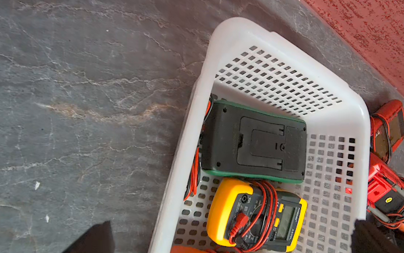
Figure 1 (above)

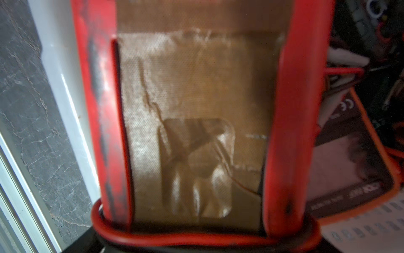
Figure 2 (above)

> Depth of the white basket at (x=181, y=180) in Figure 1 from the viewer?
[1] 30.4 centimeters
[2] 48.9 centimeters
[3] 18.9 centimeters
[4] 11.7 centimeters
3
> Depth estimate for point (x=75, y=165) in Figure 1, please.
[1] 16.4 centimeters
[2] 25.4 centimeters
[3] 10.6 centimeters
2
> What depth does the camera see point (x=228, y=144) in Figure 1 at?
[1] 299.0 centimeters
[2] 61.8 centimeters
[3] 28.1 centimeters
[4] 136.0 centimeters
3
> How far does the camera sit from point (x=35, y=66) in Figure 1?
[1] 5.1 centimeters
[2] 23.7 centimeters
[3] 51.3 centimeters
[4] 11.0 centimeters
2
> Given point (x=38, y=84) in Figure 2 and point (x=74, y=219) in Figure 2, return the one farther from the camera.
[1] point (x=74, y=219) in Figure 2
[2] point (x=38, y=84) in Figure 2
1
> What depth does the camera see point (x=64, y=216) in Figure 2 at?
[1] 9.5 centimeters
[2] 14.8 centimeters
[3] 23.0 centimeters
3
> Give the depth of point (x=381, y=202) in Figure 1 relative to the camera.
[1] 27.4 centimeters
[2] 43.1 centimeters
2
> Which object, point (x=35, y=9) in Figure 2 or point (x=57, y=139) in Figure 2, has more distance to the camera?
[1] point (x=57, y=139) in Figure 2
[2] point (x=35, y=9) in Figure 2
1
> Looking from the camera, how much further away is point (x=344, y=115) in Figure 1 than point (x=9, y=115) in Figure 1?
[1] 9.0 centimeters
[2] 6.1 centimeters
1
